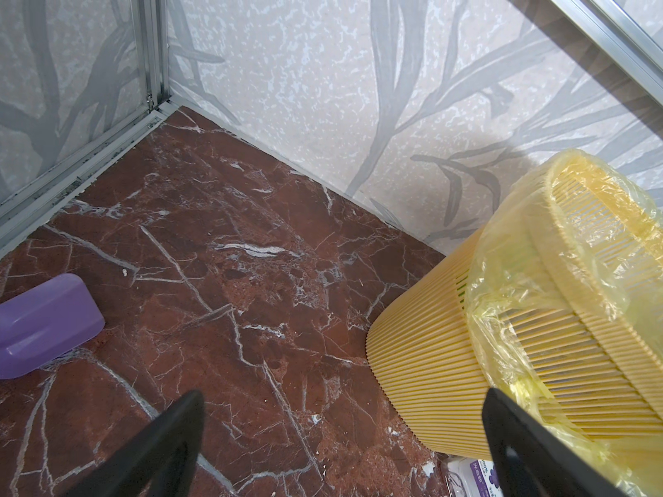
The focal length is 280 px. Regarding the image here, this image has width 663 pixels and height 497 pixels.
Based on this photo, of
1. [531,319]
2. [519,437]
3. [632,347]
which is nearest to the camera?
[519,437]

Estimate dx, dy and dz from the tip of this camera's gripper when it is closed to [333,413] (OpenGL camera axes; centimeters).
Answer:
(0.0, -14.7, -26.3)

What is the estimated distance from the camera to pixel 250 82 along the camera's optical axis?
47.8 centimetres

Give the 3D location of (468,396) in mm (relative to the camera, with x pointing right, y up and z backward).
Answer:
(135, -135, -269)

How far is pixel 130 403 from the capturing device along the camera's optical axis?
0.943 ft

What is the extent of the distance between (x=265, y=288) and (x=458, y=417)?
27.9cm

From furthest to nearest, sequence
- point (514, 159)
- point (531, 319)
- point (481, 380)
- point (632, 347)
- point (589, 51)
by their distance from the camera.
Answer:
point (514, 159) → point (589, 51) → point (481, 380) → point (531, 319) → point (632, 347)

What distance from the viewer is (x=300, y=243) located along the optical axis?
1.519 ft

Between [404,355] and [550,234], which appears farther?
[404,355]

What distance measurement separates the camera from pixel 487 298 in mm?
210

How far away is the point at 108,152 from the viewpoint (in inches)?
16.05

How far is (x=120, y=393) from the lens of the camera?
288 mm

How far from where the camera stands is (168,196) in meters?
0.407

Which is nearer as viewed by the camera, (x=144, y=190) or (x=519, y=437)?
(x=519, y=437)

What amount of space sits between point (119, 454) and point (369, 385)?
36.7 cm

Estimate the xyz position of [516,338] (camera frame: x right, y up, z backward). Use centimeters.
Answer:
(14.1, -6.4, -20.7)

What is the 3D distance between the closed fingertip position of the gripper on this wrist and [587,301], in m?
0.170

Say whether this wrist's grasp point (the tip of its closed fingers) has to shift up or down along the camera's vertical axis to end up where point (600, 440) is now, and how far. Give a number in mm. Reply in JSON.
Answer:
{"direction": "down", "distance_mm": 74}

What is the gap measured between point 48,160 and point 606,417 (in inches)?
25.74

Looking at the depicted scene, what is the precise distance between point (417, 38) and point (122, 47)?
43.3 centimetres

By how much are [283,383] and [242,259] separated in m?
0.168

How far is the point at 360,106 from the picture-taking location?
459mm

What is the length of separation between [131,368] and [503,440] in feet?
1.135

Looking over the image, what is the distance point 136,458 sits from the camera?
0.068 metres

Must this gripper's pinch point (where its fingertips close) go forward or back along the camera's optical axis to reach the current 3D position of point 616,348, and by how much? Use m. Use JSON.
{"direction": "forward", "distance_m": 0.067}

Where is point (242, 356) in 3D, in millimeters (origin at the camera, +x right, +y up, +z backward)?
(-109, -123, -348)

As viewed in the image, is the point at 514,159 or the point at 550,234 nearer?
the point at 550,234
